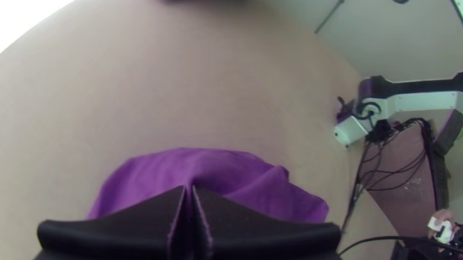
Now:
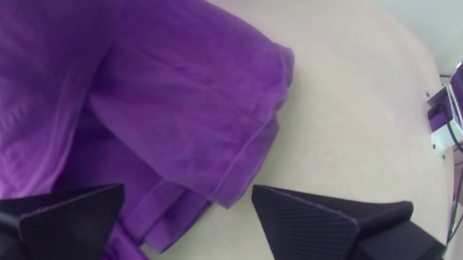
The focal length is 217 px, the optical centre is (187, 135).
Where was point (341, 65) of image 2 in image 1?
[268, 66]
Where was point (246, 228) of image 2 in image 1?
[189, 116]
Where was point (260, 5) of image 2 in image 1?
[232, 25]
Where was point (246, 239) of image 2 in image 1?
[188, 121]
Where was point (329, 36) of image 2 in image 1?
[268, 51]
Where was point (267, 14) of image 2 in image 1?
[233, 31]
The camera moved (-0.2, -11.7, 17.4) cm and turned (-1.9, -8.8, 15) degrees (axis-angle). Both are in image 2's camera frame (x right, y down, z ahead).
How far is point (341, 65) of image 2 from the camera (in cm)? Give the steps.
In image 1: (268, 66)
Lens distortion: too large to triangulate
Estimated depth ≈ 19.9 cm
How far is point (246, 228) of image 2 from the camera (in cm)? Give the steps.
In image 1: (189, 116)
Lens distortion: too large to triangulate
Estimated depth ≈ 15.0 cm
